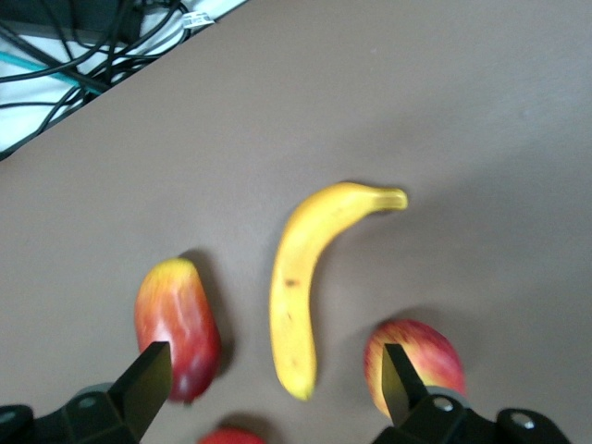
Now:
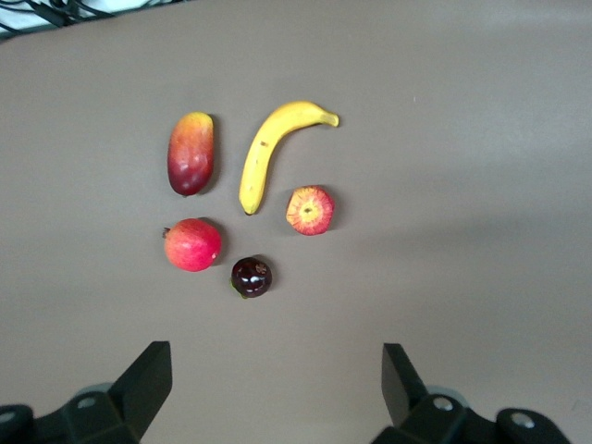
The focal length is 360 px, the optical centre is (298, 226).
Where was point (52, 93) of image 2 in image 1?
out of view
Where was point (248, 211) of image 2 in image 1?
[301, 397]
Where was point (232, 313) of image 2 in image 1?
out of view
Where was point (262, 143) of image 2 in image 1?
[288, 283]
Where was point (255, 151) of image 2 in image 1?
[281, 297]
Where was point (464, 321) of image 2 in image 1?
out of view
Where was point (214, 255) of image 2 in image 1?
out of view
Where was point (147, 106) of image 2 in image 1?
[93, 267]
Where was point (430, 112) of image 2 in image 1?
[565, 126]
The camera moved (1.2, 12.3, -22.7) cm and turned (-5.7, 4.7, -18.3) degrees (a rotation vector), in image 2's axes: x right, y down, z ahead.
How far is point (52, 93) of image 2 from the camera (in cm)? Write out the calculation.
Match in image 1: out of view, so can't triangulate
Depth by eye ~ 56.1 cm
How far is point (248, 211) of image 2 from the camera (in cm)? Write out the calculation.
Match in image 1: (301, 397)
Lens distortion: small
Without the rotation = (301, 397) rotated by (5.7, -4.7, 18.3) degrees = (226, 345)
Parallax in y = 345 - 211 = 134 px
Pixels from centre = 345 - 226 = 119 px
Depth = (focal length * move down - pixels from centre * move ahead) / parallax = (360 * 12.3 - 119 * (-22.7)) / 134 = (4428 - (-2701.3)) / 134 = 7129.3 / 134 = 53.2 cm
